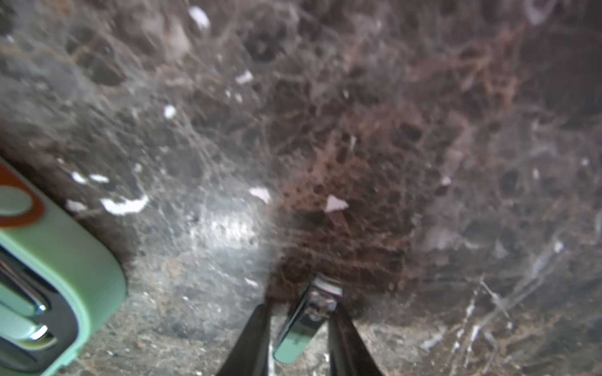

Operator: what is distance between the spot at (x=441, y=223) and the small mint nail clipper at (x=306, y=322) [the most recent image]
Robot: 2.6 inches
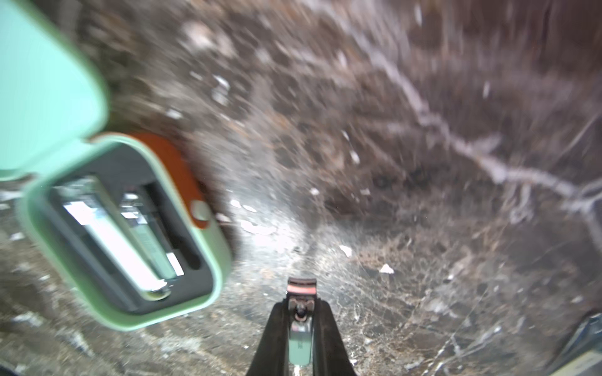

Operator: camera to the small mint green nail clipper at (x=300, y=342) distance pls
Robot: 3.5 inches
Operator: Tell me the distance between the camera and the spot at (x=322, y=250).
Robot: 5.3 inches
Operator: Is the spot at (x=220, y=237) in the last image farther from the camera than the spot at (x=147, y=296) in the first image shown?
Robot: Yes
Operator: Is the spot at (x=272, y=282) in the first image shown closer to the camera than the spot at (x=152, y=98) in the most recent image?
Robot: Yes
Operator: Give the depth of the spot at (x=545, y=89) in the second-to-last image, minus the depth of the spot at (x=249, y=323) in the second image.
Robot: -3.8 inches
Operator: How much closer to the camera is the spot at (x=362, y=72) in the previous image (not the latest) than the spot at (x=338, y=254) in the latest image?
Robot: 2.8 inches
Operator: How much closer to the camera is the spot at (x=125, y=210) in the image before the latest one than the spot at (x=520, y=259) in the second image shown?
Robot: 1.4 inches
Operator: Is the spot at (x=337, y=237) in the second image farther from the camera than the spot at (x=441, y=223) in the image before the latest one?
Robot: Yes
